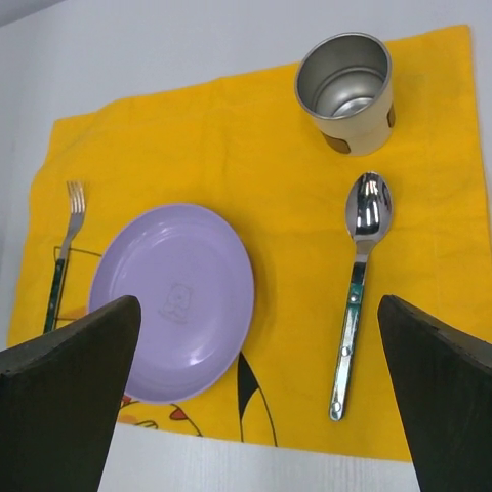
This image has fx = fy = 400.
- depth of the fork: 21 in
- the cup physical width: 3 in
- camera-to-yellow cloth distance: 17 in
- measured distance the yellow cloth at (231, 146) to the handle at (354, 302): 9 in
- the plate depth from viewpoint: 17 in
